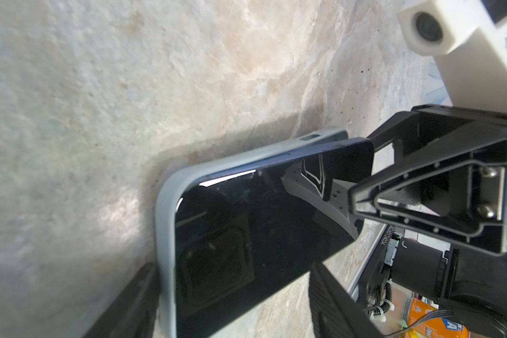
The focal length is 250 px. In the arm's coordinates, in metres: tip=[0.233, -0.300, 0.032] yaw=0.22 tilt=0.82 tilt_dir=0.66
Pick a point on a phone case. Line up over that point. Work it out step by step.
Phone case: at (164, 252)
Where the gripper would land: (215, 265)
Error right in the picture: about -0.019 m
Error up in the picture: about 0.011 m
Picture right, in the arm's axes = (cos(yaw), sin(yaw)) = (cos(0.22), sin(0.22)) = (0.976, 0.218)
Picture up, in the arm's axes = (-sin(yaw), cos(yaw)) = (-0.218, 0.976)
Move = error right * picture right + error up * picture up = -0.019 * (0.976, 0.218) + 0.011 * (-0.218, 0.976) = (-0.021, 0.007) m
Goal = tip + move = (0.233, -0.300) + (-0.021, 0.007) = (0.212, -0.293) m
Length of the move = sqrt((-0.021)^2 + 0.007^2) = 0.022 m
Lined up to begin with (within 0.02 m)? 0.022 >= 0.02, so no
